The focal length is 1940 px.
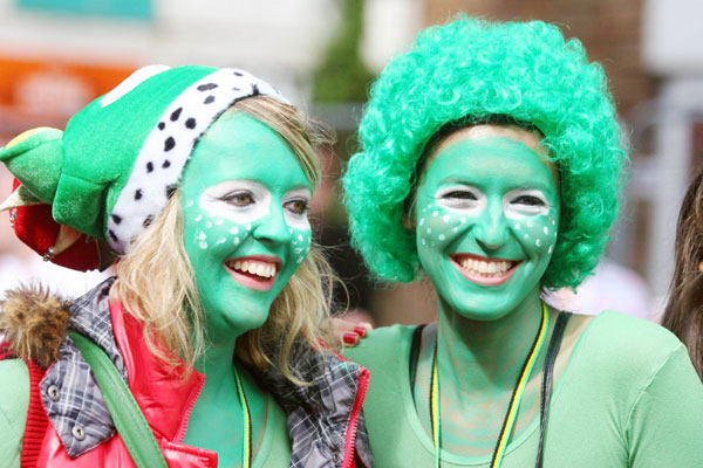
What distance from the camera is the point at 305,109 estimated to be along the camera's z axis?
5227 mm

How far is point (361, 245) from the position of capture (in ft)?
19.3

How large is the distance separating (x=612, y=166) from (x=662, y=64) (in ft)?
29.4

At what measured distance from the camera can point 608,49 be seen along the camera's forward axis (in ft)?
47.0

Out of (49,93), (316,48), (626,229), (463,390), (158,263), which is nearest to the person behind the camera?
(158,263)

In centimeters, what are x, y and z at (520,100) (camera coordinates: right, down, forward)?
(43, -34, 496)

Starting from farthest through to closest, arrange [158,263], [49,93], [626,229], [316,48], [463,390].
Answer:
[316,48]
[49,93]
[626,229]
[463,390]
[158,263]

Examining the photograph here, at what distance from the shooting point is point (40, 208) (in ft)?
15.7

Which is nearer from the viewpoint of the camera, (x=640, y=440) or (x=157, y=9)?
(x=640, y=440)

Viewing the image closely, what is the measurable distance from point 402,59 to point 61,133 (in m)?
1.18

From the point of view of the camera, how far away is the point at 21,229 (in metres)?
4.81

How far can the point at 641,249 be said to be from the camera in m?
12.1

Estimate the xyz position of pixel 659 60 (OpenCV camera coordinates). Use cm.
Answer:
(223, -126, 1404)

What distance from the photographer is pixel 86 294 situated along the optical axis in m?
4.64

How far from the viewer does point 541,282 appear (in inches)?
220

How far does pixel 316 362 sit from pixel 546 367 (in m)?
0.61

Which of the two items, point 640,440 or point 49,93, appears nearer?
point 640,440

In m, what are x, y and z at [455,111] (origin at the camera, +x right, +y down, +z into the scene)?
(0.27, -0.32, 5.04)

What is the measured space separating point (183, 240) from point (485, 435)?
1.05 m

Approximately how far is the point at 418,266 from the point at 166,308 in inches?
59.4

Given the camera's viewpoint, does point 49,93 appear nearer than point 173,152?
No

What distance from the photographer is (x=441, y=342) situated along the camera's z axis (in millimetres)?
5512

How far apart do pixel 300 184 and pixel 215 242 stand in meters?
0.36
